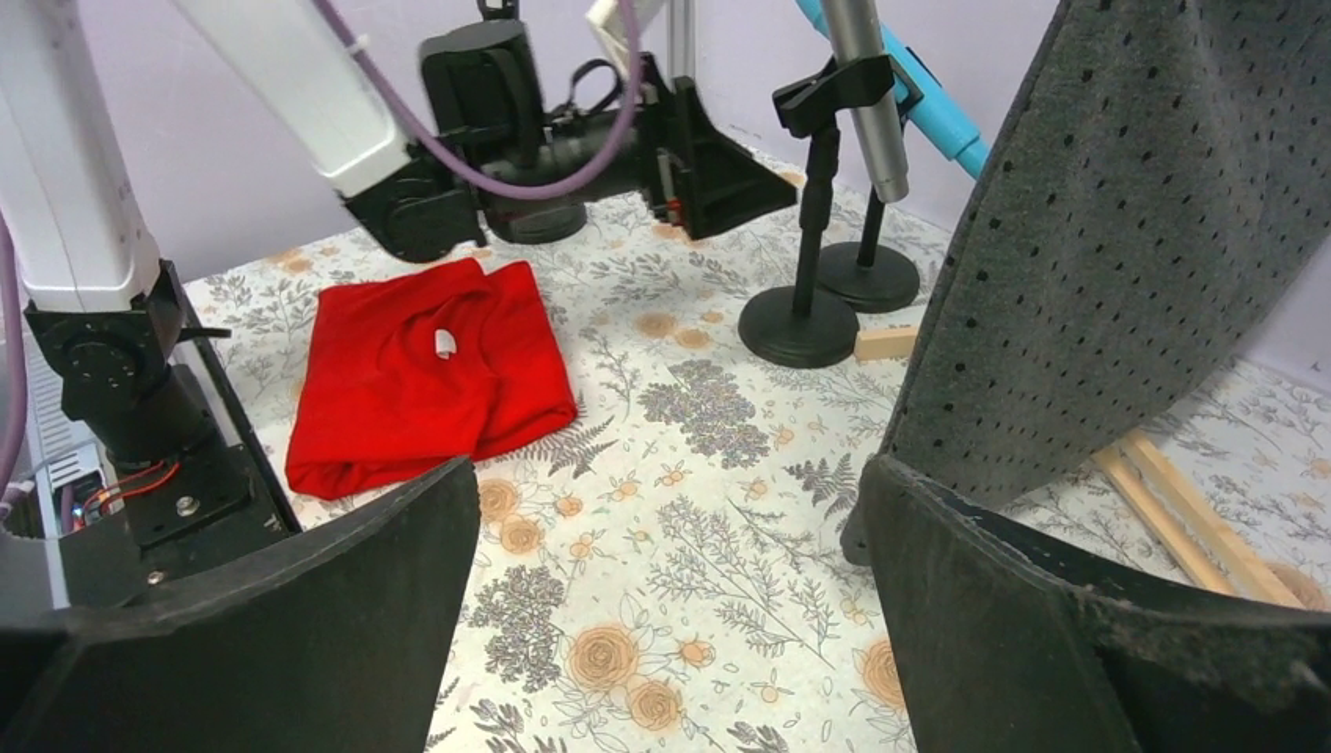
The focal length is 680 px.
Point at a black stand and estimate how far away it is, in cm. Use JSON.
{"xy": [796, 322], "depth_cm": 61.3}
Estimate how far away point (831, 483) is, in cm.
49.2
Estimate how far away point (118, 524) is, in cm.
46.4
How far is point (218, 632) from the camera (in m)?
0.065
